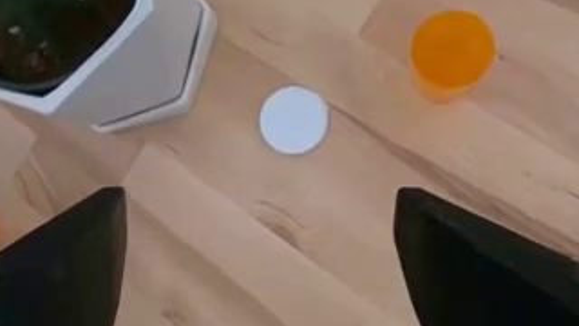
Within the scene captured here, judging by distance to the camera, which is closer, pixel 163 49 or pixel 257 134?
pixel 163 49

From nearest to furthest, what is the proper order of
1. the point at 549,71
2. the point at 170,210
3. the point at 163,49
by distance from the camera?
the point at 163,49 < the point at 549,71 < the point at 170,210

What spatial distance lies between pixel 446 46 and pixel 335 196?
12.2 cm

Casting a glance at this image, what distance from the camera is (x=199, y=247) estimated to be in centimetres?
40.5

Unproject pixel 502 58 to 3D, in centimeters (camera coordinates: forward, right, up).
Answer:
(37.8, 13.1, 6.6)

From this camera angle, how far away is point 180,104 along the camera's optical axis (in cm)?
38.9

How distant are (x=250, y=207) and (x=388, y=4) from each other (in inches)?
6.45

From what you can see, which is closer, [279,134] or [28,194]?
[279,134]

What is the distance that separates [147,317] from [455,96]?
25.1 cm

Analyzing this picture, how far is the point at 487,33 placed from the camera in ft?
1.03

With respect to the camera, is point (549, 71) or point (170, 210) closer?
point (549, 71)

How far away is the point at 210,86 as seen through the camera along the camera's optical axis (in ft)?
1.34

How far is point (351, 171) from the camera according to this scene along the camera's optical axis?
390 millimetres

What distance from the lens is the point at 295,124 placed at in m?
0.40

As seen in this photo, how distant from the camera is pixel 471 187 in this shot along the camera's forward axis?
1.241ft

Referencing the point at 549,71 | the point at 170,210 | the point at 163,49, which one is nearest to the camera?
the point at 163,49

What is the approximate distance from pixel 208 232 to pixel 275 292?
0.06 metres

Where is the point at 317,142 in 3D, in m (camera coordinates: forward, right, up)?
(0.393, 0.017, 0.014)

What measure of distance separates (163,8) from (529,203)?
24.5 centimetres

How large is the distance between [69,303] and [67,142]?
38.0 centimetres

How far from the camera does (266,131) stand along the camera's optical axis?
1.308ft

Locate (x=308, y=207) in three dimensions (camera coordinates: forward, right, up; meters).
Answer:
(0.394, 0.011, -0.029)

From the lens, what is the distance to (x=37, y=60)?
0.967 ft
